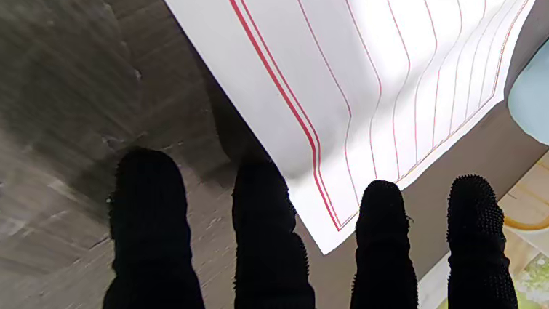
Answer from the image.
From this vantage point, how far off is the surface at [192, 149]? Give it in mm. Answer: I'd estimate 138 mm.
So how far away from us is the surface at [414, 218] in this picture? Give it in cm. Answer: Estimated at 32.7 cm.
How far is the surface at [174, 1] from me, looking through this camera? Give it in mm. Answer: I'd estimate 104 mm.
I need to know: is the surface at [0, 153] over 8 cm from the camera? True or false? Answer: True
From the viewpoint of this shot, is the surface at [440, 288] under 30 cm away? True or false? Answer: False
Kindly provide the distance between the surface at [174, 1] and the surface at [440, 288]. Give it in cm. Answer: Somewhere around 47.3 cm.
